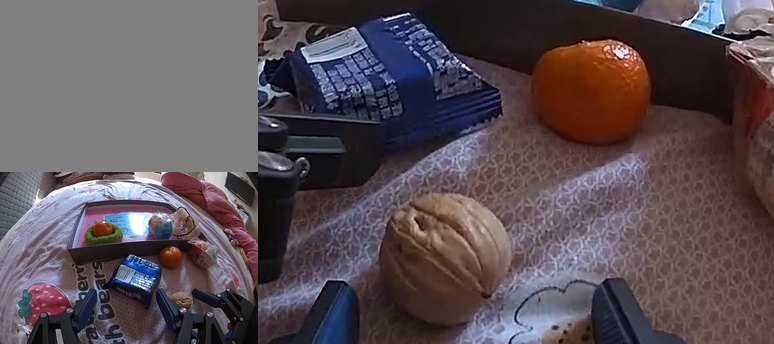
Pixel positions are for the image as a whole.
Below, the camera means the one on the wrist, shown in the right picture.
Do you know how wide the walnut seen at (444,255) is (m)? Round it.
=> 0.03 m
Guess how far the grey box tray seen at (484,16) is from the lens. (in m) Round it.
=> 0.19 m
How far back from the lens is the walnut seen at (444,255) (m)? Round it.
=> 0.11 m
